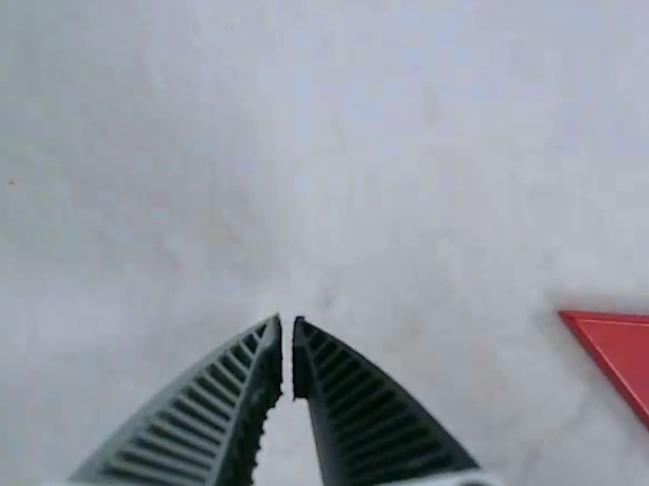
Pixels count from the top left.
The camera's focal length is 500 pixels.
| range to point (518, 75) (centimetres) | 14.3 |
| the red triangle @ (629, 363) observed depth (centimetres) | 15.1 |
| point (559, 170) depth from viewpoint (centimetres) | 14.5 |
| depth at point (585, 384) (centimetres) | 15.1 |
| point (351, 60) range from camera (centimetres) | 14.0 |
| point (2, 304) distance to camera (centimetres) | 14.1 |
